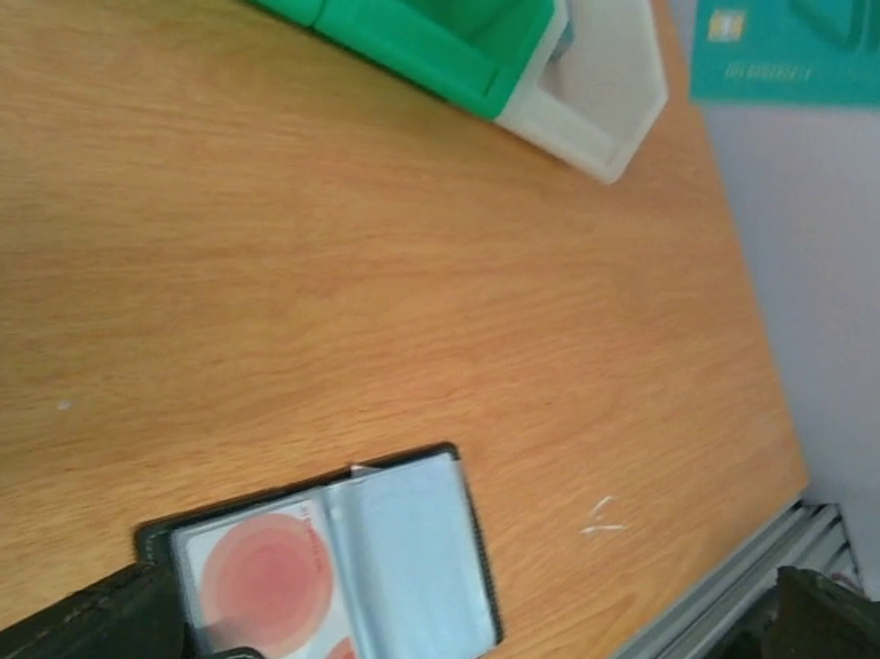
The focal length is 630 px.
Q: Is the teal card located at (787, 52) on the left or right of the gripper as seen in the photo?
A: right
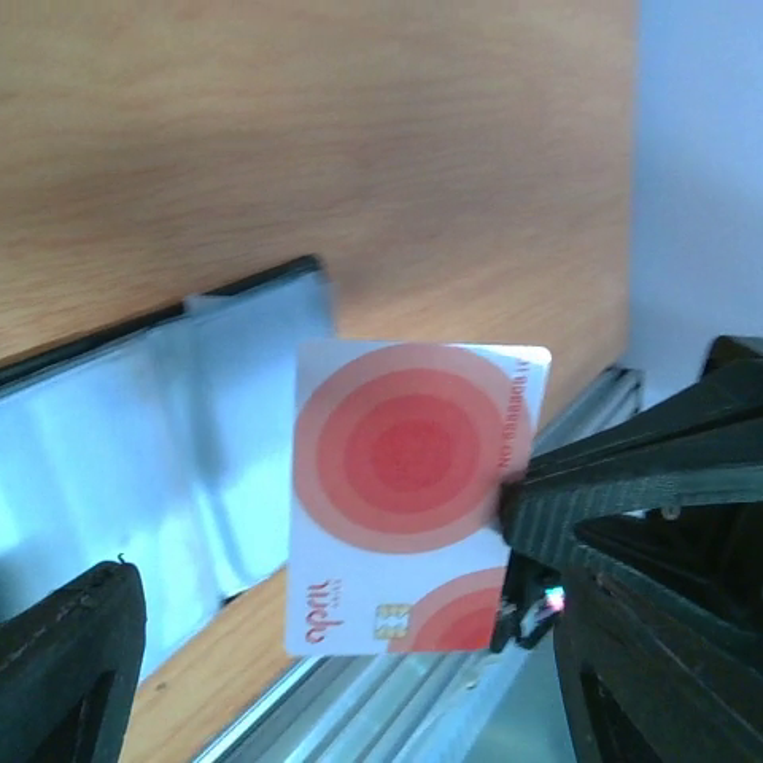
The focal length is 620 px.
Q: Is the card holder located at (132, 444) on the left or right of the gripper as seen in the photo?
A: left
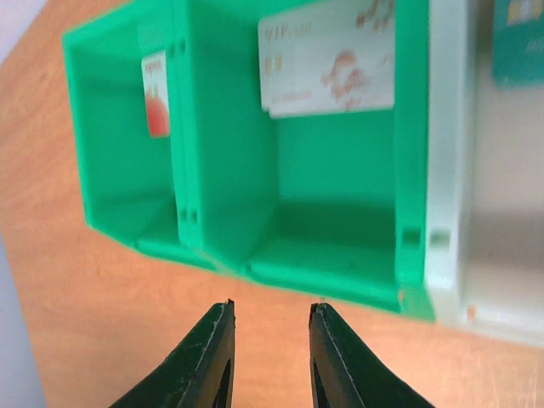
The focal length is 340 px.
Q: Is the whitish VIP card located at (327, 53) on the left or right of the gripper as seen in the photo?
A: right
